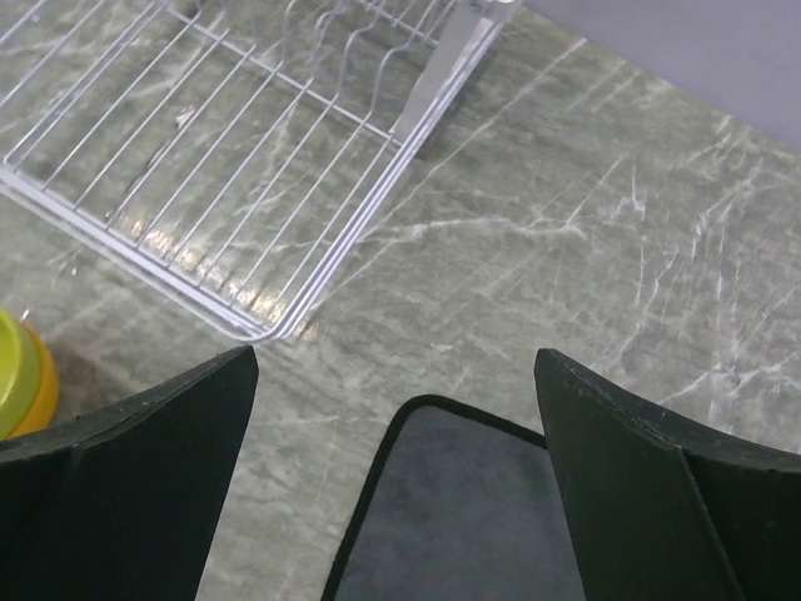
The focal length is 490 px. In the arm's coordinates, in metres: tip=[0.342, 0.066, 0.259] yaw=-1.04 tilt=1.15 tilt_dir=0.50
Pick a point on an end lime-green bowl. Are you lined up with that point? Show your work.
End lime-green bowl: pixel (20, 369)
Where the gripper would land if lowered vertically: (385, 408)
Error right in the picture ≈ -0.225 m
Error up in the picture ≈ 0.016 m
Picture right, in the arm's axes = (cos(yaw), sin(yaw)) = (cos(-1.04), sin(-1.04)) = (0.506, -0.862)
Picture up, in the arm's axes = (-sin(yaw), cos(yaw)) = (0.862, 0.506)
Move = error right · picture right + error up · picture up = -0.225 · (0.506, -0.862) + 0.016 · (0.862, 0.506) = (-0.100, 0.202) m
New position = tip + move = (0.342, 0.066) + (-0.100, 0.202) = (0.242, 0.268) m
Length of the move = √((-0.100)² + 0.202²) = 0.225 m
Lined up (within 0.02 m)? 0.225 ≥ 0.02, so no
